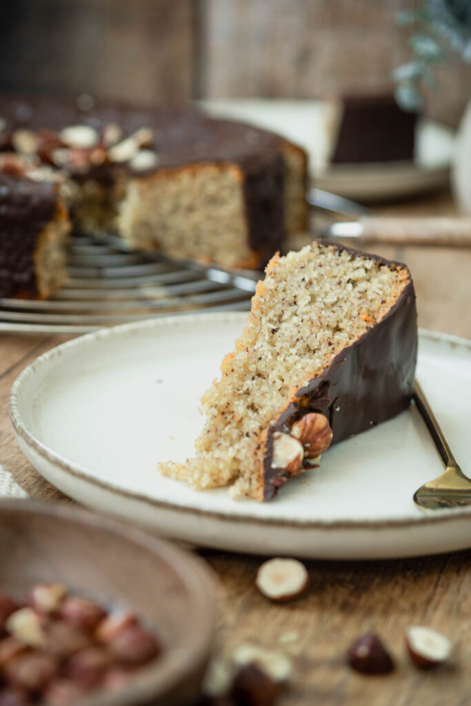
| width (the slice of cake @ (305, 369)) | 5 centimetres |
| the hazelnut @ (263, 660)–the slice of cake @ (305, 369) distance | 11 centimetres |
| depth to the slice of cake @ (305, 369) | 39 centimetres |
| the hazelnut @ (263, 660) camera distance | 31 centimetres |
